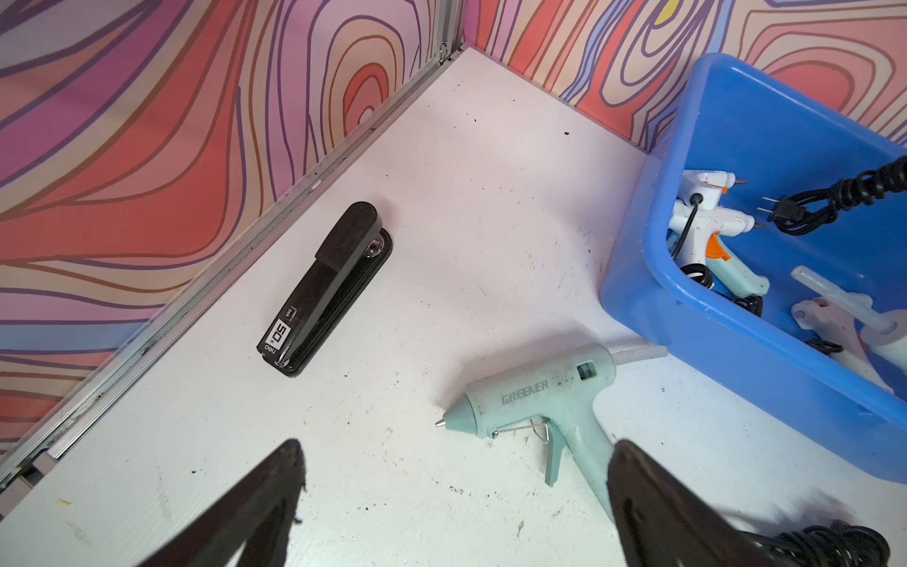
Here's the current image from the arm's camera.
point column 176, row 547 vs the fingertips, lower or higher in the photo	Lower
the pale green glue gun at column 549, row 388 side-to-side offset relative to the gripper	Right by 3.1 inches
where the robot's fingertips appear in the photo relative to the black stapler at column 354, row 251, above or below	Below
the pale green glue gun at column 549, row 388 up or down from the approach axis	Down
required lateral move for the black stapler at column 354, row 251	Left
